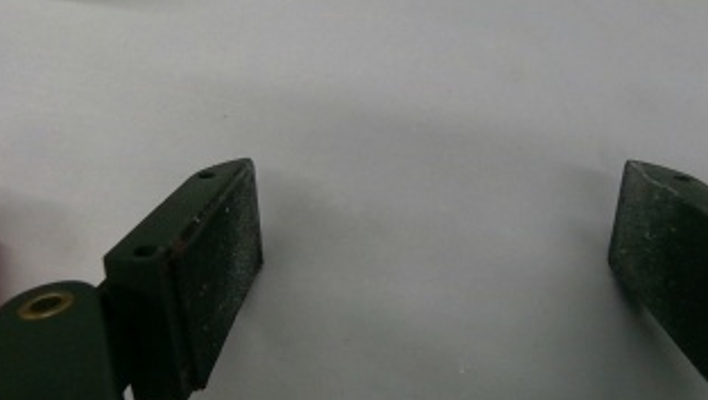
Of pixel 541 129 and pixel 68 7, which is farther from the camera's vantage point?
pixel 68 7

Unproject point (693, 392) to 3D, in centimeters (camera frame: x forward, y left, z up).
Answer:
(8.7, -6.2, -3.5)

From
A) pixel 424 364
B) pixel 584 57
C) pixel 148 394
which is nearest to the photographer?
pixel 148 394

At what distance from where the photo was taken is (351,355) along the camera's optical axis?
0.314 feet

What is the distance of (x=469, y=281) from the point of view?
0.100m

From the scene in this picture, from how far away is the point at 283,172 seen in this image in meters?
0.113

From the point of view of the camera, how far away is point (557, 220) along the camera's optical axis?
10.4 cm

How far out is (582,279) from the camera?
9.8cm

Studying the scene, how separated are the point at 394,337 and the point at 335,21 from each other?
84mm

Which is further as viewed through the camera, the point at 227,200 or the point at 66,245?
the point at 66,245

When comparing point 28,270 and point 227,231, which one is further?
point 28,270

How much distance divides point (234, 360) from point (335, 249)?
0.094ft

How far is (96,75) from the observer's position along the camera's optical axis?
129mm

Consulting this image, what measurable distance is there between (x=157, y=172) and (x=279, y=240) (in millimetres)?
34

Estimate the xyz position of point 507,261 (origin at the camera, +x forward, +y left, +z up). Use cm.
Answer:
(10.1, -3.2, -1.3)

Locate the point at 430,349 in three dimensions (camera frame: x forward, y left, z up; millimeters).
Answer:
(95, -15, -29)

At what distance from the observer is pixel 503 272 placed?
100mm

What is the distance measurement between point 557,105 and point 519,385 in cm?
6.6

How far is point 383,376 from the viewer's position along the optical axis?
94mm

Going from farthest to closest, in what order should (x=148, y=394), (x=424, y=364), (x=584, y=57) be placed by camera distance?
1. (x=584, y=57)
2. (x=424, y=364)
3. (x=148, y=394)

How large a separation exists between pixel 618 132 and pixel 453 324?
61 mm

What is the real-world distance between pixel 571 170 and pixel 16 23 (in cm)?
15.0

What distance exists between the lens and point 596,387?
0.294ft
